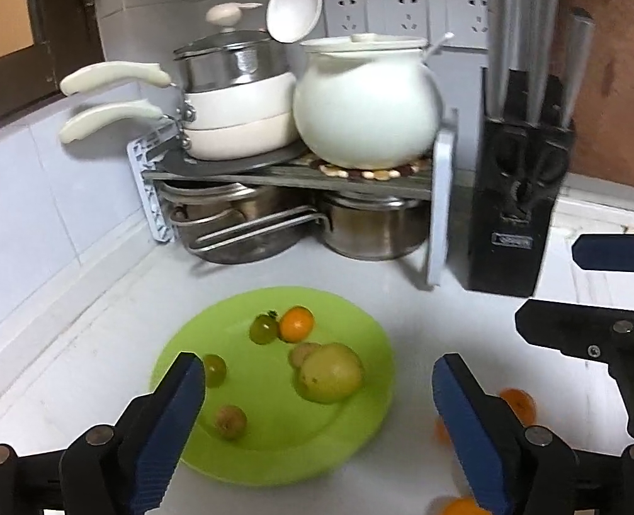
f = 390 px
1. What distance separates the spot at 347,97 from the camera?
That's 0.324 meters.
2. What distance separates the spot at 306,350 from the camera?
That's 0.331 meters.
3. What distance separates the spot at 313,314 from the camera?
That's 0.388 meters.
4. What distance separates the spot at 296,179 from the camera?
That's 0.391 meters.
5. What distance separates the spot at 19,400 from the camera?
That's 0.317 meters.
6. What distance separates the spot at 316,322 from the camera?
That's 0.382 meters.
